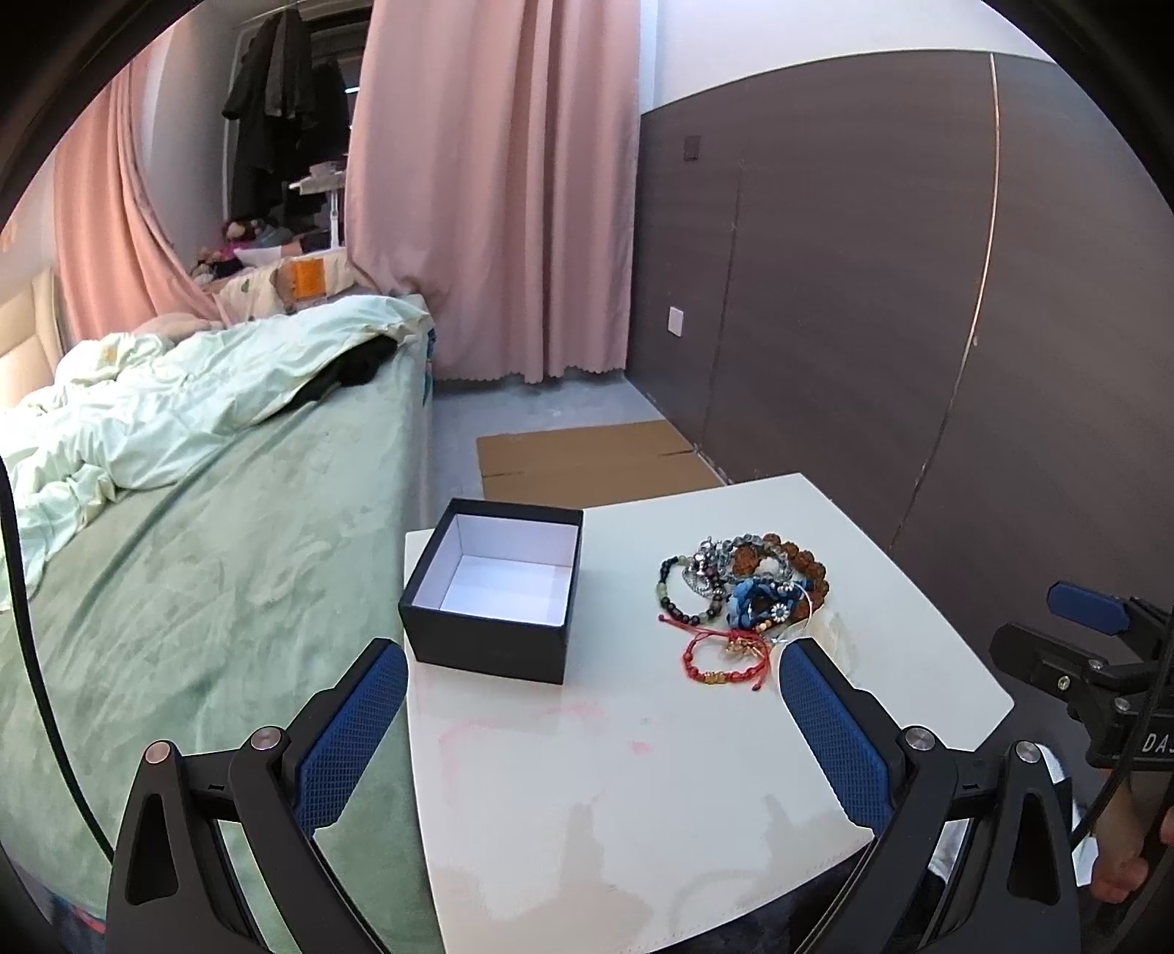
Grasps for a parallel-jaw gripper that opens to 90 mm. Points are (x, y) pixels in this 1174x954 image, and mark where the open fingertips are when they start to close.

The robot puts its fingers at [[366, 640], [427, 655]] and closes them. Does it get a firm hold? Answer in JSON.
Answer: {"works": false, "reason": "finger_hits_object"}

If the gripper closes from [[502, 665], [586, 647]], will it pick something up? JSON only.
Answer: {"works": false, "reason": "finger_hits_object"}

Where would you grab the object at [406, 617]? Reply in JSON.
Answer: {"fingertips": [[393, 607], [465, 586]]}

